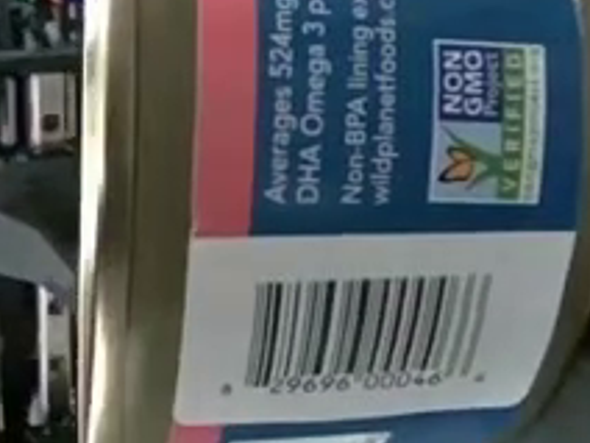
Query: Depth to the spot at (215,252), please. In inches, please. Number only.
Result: 3.0
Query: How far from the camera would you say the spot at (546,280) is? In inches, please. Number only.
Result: 3.4
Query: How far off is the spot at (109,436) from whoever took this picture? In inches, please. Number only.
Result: 3.4
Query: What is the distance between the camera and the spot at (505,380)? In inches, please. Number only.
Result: 3.6
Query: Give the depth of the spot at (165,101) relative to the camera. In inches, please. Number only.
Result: 2.8
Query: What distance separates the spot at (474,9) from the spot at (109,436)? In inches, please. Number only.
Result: 2.0
